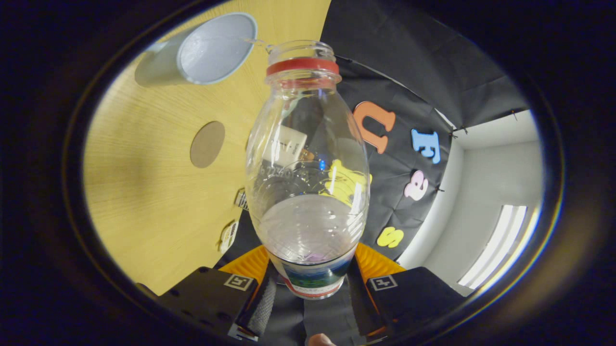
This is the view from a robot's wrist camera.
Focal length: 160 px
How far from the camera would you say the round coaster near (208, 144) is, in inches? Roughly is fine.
The round coaster near (208, 144) has a depth from the camera of 10 in.
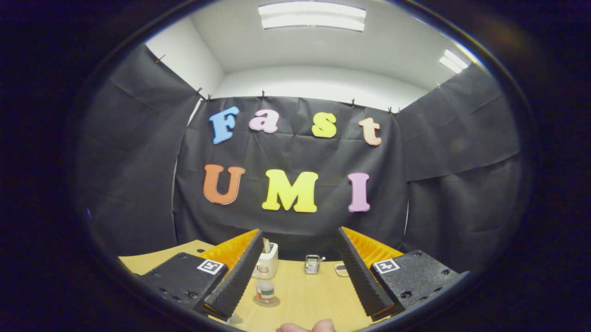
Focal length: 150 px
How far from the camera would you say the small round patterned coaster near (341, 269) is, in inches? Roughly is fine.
The small round patterned coaster near (341, 269) has a depth from the camera of 23 in.
